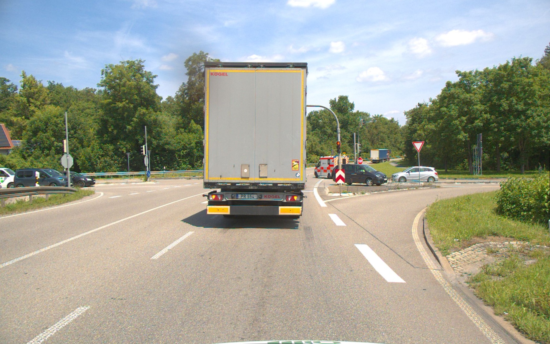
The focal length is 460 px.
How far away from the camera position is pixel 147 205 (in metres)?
18.9

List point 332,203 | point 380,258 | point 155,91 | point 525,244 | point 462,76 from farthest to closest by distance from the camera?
point 155,91, point 462,76, point 332,203, point 525,244, point 380,258

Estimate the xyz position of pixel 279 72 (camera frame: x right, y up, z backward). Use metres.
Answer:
(-0.01, 2.29, -11.43)

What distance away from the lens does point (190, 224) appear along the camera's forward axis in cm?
1232

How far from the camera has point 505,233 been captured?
367 inches

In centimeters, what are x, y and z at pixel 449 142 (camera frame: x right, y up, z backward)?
(2142, 316, -5847)

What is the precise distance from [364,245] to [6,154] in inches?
2840

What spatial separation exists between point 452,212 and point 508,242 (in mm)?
4434

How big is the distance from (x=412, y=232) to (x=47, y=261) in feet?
25.7

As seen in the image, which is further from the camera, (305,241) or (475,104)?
(475,104)

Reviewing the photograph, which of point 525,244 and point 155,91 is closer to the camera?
point 525,244

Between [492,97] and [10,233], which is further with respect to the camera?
[492,97]

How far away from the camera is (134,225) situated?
12.2m

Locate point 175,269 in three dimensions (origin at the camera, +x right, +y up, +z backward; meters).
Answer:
(-1.57, -1.44, -6.98)

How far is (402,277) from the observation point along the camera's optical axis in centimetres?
664

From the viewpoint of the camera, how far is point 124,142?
60.0m

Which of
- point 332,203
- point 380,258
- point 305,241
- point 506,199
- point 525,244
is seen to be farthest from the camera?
point 332,203

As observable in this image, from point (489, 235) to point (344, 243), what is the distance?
9.35ft

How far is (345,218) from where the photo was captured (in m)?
14.0

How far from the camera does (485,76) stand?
200ft

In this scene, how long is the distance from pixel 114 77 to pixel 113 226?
50476 millimetres

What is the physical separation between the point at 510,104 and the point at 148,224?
50117 millimetres

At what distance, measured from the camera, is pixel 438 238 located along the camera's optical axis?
942cm
